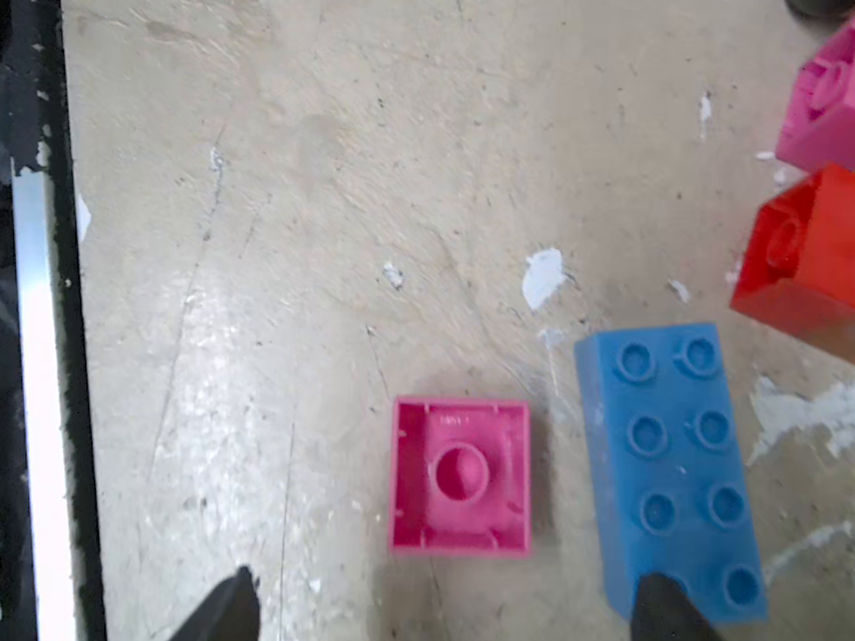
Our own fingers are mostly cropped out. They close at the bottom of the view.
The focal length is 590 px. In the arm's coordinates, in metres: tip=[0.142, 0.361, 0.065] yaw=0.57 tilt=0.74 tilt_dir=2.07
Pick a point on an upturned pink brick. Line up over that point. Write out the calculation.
Upturned pink brick: at (458, 479)
Going straight down, the gripper lands at: (433, 567)
Offset right in the image: about 0.006 m
Offset up in the image: about 0.016 m
Image right, in the arm's axes = (cos(yaw), sin(yaw)) = (cos(0.57), sin(0.57)) = (0.842, 0.540)
Image up, in the arm's axes = (-sin(yaw), cos(yaw)) = (-0.540, 0.842)
Move = offset right * image right + offset up * image up = 0.006 * (0.842, 0.540) + 0.016 * (-0.540, 0.842) = (-0.004, 0.017) m
New position = tip + move = (0.142, 0.361) + (-0.004, 0.017) = (0.138, 0.378) m
Distance to move = sqrt((-0.004)^2 + 0.017^2) = 0.017 m
Lined up already (within 0.02 m)? 0.017 < 0.02, so yes
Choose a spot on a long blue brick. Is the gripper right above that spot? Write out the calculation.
Long blue brick: at (672, 470)
Going straight down, the gripper lands at: (433, 567)
Offset right in the image: about 0.056 m
Offset up in the image: about 0.019 m
Image right, in the arm's axes = (cos(yaw), sin(yaw)) = (cos(0.57), sin(0.57)) = (0.842, 0.540)
Image up, in the arm's axes = (-sin(yaw), cos(yaw)) = (-0.540, 0.842)
Move = offset right * image right + offset up * image up = 0.056 * (0.842, 0.540) + 0.019 * (-0.540, 0.842) = (0.037, 0.046) m
New position = tip + move = (0.142, 0.361) + (0.037, 0.046) = (0.179, 0.407) m
Distance to move = sqrt(0.037^2 + 0.046^2) = 0.059 m
Lined up (within 0.02 m)? 0.059 >= 0.02, so no
